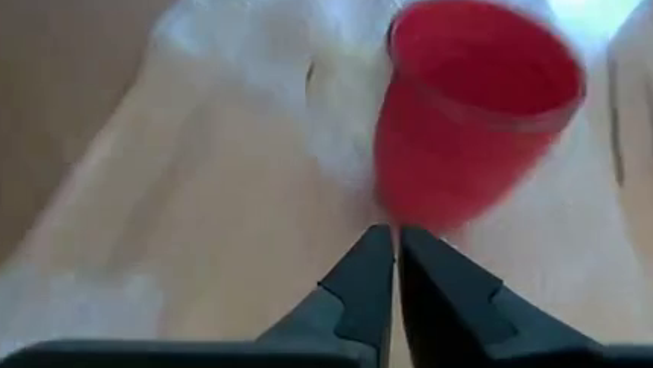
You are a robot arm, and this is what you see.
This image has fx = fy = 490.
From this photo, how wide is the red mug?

~7.5 cm

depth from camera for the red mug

~24.9 cm

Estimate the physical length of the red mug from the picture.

~10.5 cm

